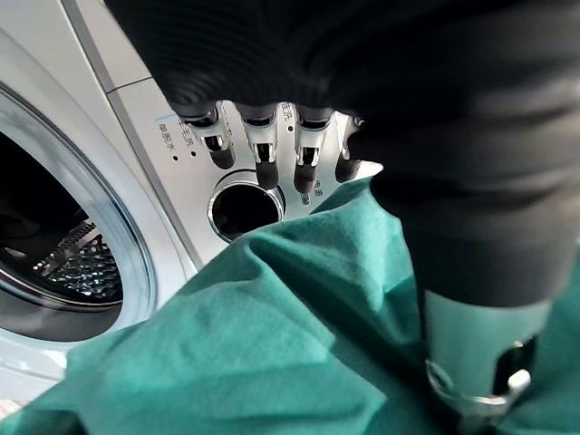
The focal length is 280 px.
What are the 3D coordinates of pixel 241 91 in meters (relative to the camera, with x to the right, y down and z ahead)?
(-0.016, -0.043, 0.086)

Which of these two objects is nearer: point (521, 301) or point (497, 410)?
point (521, 301)

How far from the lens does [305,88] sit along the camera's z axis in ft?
0.257

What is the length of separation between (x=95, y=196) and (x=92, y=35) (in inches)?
5.10

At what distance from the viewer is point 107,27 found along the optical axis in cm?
18.2

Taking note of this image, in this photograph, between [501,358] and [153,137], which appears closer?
[501,358]

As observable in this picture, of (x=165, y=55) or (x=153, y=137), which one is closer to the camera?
(x=165, y=55)

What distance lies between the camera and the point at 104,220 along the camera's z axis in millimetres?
272

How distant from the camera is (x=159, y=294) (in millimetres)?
328

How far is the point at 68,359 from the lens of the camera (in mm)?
104

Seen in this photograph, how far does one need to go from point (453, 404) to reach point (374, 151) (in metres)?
0.078

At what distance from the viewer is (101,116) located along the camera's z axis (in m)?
0.215

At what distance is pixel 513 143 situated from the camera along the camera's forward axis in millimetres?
50

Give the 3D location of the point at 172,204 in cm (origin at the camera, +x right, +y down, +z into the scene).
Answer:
(-10.9, -2.6, 25.1)

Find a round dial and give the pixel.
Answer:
[241, 203]

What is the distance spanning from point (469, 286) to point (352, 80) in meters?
0.053

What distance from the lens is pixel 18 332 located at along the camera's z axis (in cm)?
41.4

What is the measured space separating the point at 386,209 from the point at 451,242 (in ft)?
0.056
